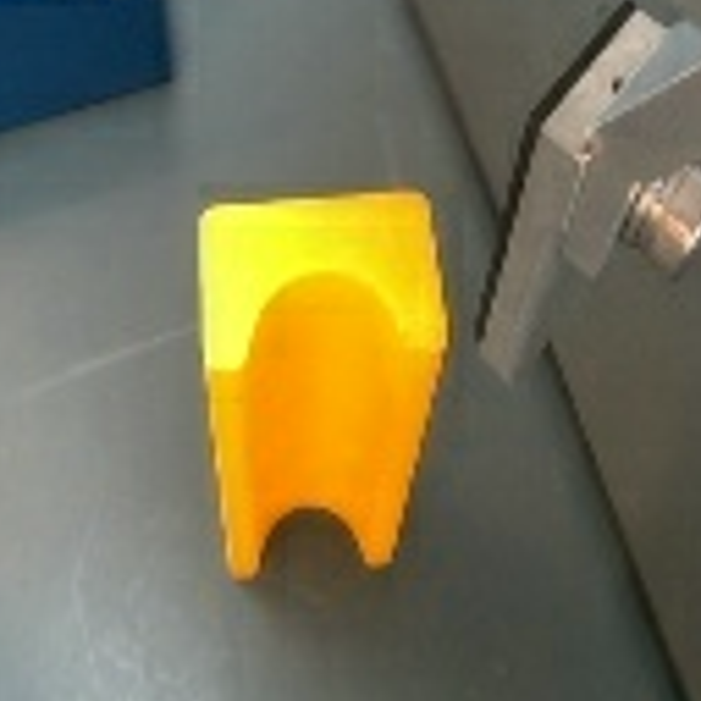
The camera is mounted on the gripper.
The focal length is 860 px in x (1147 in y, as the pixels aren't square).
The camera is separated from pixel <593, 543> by 0.26 meters.
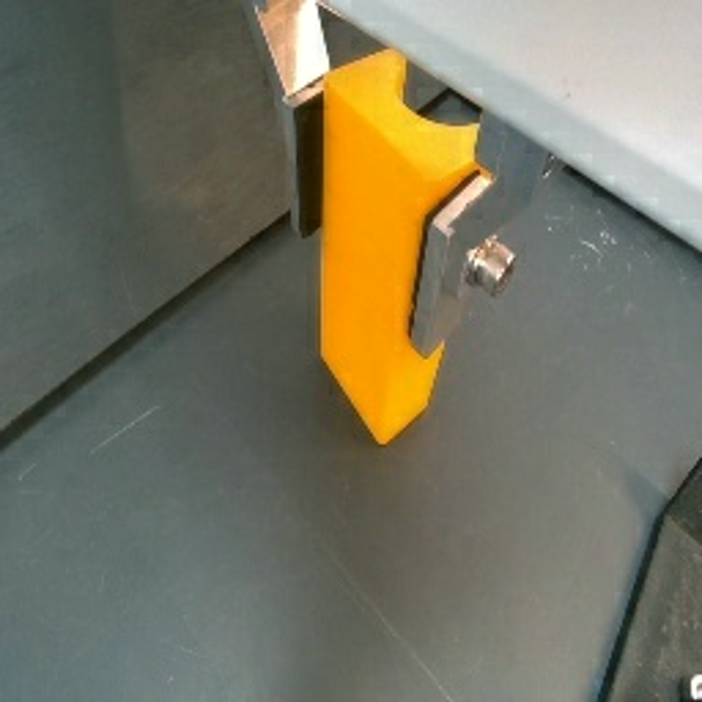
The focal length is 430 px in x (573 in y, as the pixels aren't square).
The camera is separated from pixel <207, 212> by 0.21 meters.
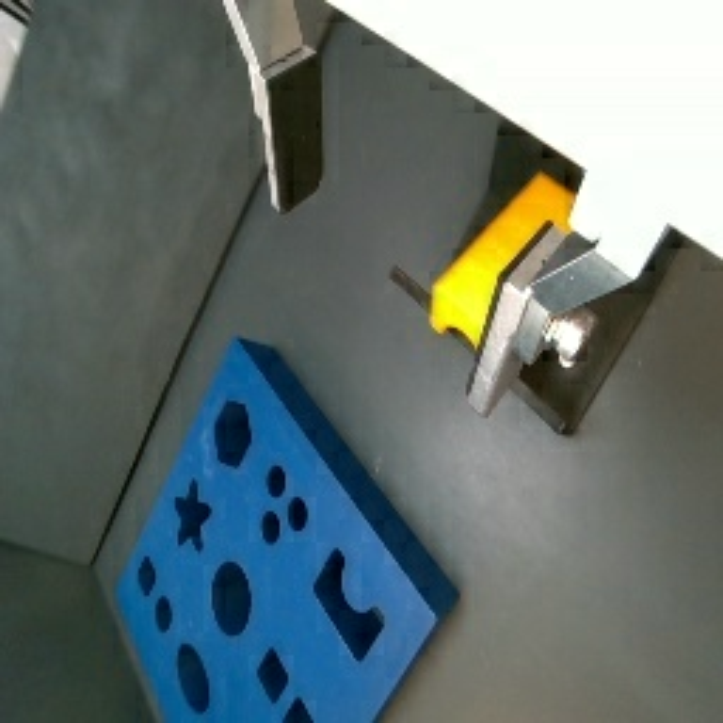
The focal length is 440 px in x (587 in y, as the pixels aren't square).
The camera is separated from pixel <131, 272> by 0.44 meters.
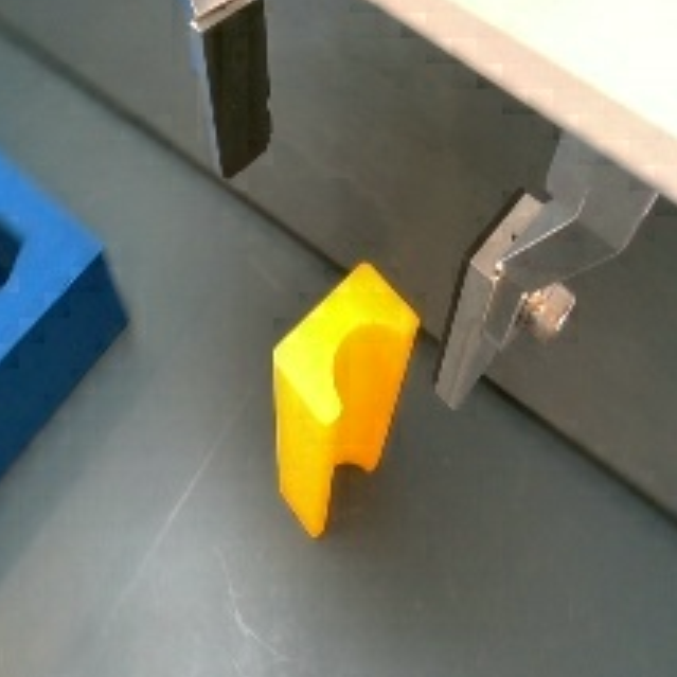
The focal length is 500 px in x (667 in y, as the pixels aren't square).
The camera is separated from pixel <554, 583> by 0.25 meters.
